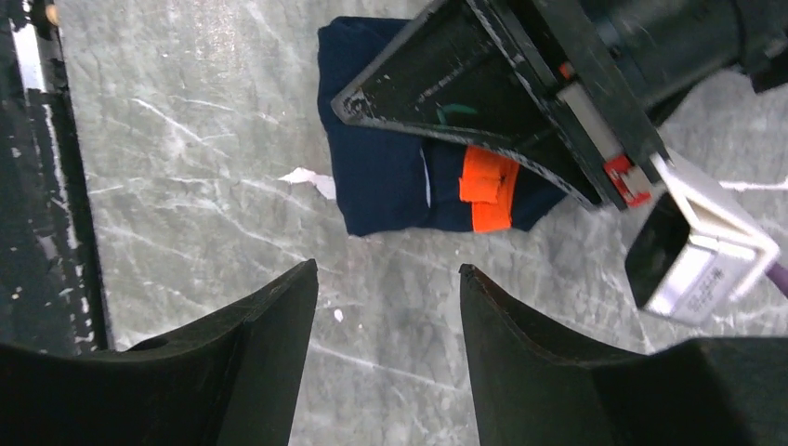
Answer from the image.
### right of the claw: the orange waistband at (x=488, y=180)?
Yes

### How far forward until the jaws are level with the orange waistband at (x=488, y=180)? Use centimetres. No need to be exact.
~7cm

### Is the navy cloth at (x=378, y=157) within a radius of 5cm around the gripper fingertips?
No

